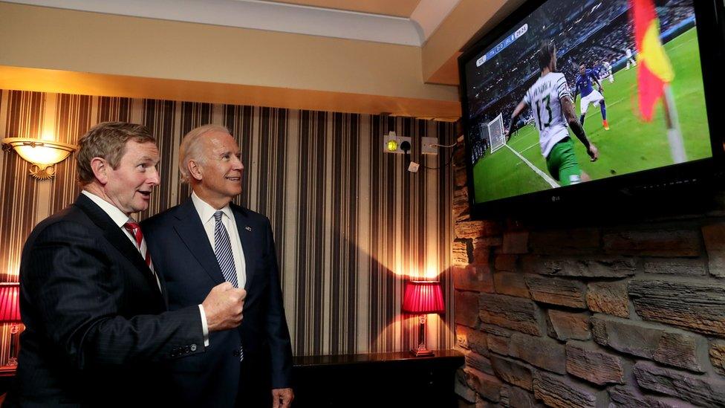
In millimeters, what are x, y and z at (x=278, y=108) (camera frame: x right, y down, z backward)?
(-548, -628, -3227)

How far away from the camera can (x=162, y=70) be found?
8.72ft

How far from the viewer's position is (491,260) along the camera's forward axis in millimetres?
2789

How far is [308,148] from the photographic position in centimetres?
326

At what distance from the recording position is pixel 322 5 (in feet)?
9.20

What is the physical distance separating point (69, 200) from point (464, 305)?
2.46m

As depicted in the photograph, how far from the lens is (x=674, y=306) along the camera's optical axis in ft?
5.26

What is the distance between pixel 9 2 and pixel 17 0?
5cm

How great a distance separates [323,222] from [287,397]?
1.23m

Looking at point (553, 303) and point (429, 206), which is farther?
point (429, 206)

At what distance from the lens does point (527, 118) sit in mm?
1979

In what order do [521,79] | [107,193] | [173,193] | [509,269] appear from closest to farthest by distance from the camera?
[107,193], [521,79], [509,269], [173,193]

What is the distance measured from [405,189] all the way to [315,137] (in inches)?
27.7

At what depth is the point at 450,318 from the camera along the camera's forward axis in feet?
11.0

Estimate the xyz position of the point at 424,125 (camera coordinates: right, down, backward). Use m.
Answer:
(0.44, -0.55, -3.46)

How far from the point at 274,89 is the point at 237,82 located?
209mm

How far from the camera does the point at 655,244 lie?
66.7 inches

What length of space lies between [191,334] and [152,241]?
2.88 feet

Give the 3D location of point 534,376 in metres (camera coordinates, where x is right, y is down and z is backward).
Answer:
(0.80, 0.80, -2.29)

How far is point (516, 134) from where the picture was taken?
205cm

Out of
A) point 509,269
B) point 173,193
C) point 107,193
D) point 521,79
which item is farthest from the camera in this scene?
point 173,193

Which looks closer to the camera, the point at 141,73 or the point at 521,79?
the point at 521,79

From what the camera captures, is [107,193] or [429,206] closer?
[107,193]
